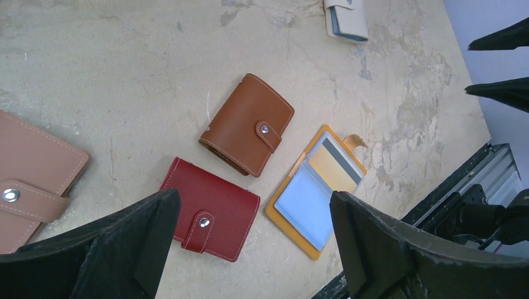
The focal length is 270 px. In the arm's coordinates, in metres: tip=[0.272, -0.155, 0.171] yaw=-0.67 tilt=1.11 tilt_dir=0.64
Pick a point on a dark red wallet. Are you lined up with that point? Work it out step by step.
Dark red wallet: pixel (219, 207)
Spot straight below the gripper: (197, 200)
Error right in the picture ≈ 0.024 m
Error up in the picture ≈ -0.006 m
Picture right, in the arm's axes = (cos(yaw), sin(yaw)) = (cos(-0.67), sin(-0.67)) = (0.784, -0.621)
Picture up, in the arm's axes = (-sin(yaw), cos(yaw)) = (0.621, 0.784)
Move = error right × picture right + error up × picture up = 0.024 × (0.784, -0.621) + (-0.006) × (0.621, 0.784) = (0.015, -0.020) m
Target = tip + move = (0.272, -0.155) + (0.015, -0.020) = (0.287, -0.175) m
Length of the move = √(0.015² + (-0.020)²) = 0.025 m
Lined up (within 0.02 m)? 0.025 ≥ 0.02, so no
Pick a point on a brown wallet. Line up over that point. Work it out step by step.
Brown wallet: pixel (241, 137)
Spot straight below the gripper: (197, 200)
Error right in the picture ≈ 0.046 m
Error up in the picture ≈ 0.071 m
Picture right, in the arm's axes = (cos(yaw), sin(yaw)) = (cos(-0.67), sin(-0.67)) = (0.784, -0.621)
Picture up, in the arm's axes = (-sin(yaw), cos(yaw)) = (0.621, 0.784)
Move = error right × picture right + error up × picture up = 0.046 × (0.784, -0.621) + 0.071 × (0.621, 0.784) = (0.080, 0.027) m
Target = tip + move = (0.272, -0.155) + (0.080, 0.027) = (0.352, -0.128) m
Length of the move = √(0.080² + 0.027²) = 0.084 m
Lined up before moving (within 0.02 m)? 0.084 ≥ 0.02, so no
